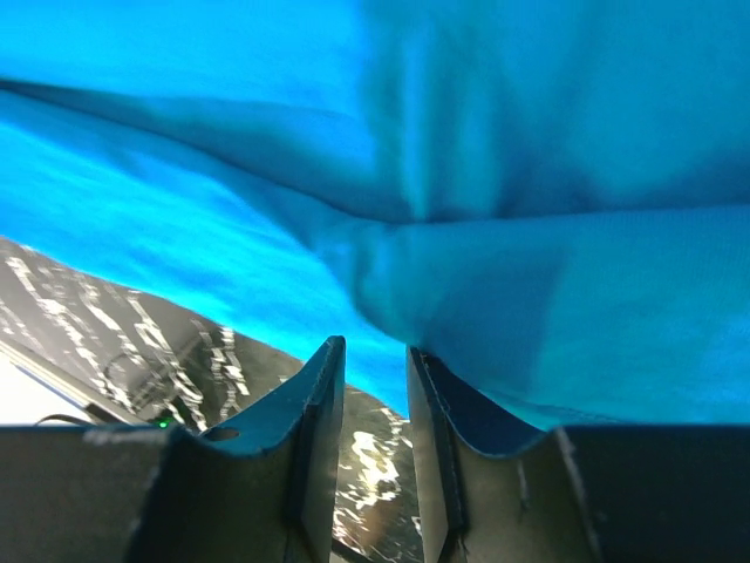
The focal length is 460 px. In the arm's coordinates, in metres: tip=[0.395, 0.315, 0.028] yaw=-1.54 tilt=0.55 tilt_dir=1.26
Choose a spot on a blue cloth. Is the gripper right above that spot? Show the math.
Blue cloth: at (498, 187)
Going straight down, the gripper lands at: (383, 334)
Gap right in the picture ≈ 0.029 m
Gap up in the picture ≈ 0.059 m
Picture right, in the arm's axes = (cos(yaw), sin(yaw)) = (cos(-1.54), sin(-1.54)) = (0.031, -1.000)
Picture up, in the arm's axes = (-sin(yaw), cos(yaw)) = (1.000, 0.031)
Move = gap right × picture right + gap up × picture up = 0.029 × (0.031, -1.000) + 0.059 × (1.000, 0.031) = (0.060, -0.027) m
Goal = tip + move = (0.395, 0.315) + (0.060, -0.027) = (0.455, 0.288) m
Length of the move = √(0.060² + (-0.027)²) = 0.066 m
Lined up (within 0.02 m)? 0.066 ≥ 0.02, so no
